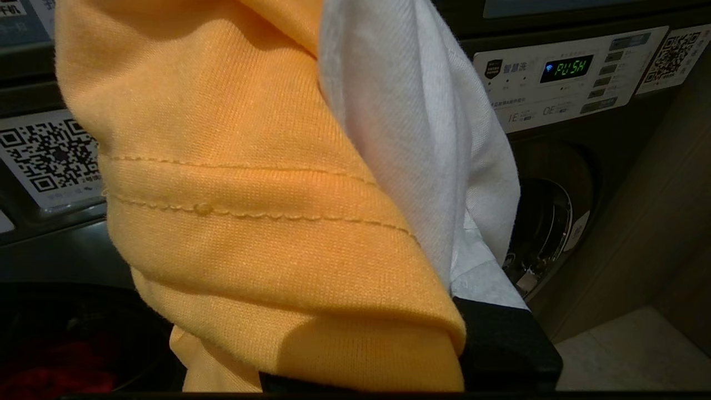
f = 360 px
Q1. Guess how far the spot at x=637, y=354 is from the lens.
A. 115.3 cm
B. 195.0 cm
A1. A

Q2. What distance separates the spot at x=525, y=267 from the camera?
A. 78.2 cm
B. 53.1 cm
A2. A

Q3. how far away is the spot at x=694, y=371 from the camera in this shot
A. 159.6 cm
B. 111.1 cm
A3. B

Q4. Which object has the greater depth, the spot at x=612, y=251 or the spot at x=554, y=195?
A. the spot at x=612, y=251
B. the spot at x=554, y=195
A4. A

Q5. Find the depth of the spot at x=558, y=216.
A. 22.9 cm
B. 69.5 cm
C. 13.1 cm
D. 39.9 cm
A5. B

Q6. Estimate the distance between the camera and the spot at x=542, y=206.
A. 137.6 cm
B. 68.1 cm
A6. B

Q7. How far off is the spot at x=542, y=206 from the spot at x=554, y=195?
A. 3.8 cm
B. 2.3 cm
A7. A

